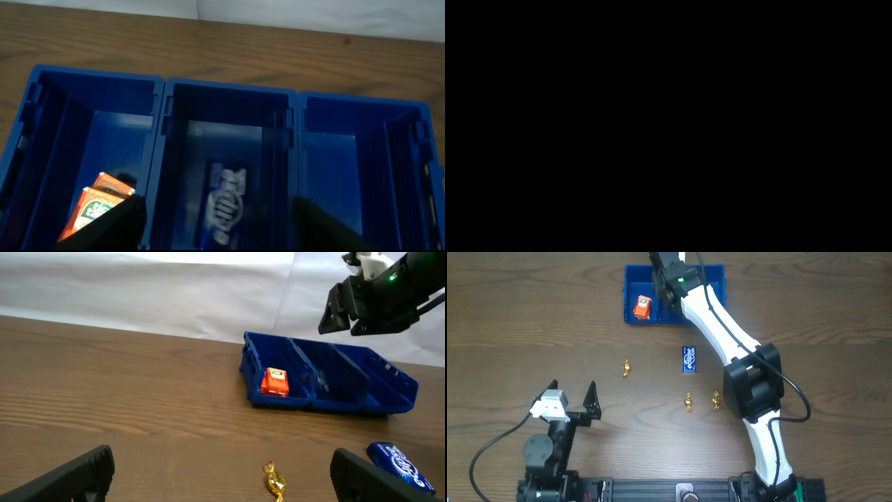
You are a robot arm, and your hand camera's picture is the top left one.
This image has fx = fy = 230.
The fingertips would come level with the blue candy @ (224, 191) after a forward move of 7.9 cm.
